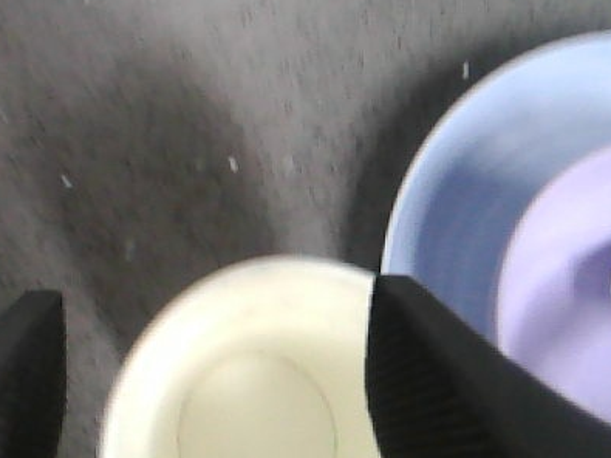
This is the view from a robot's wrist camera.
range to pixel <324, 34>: 33 cm.
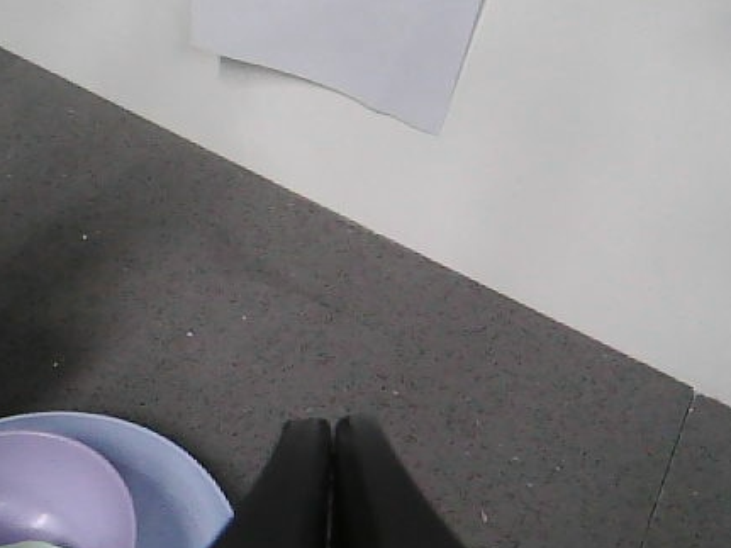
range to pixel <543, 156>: 58 cm.
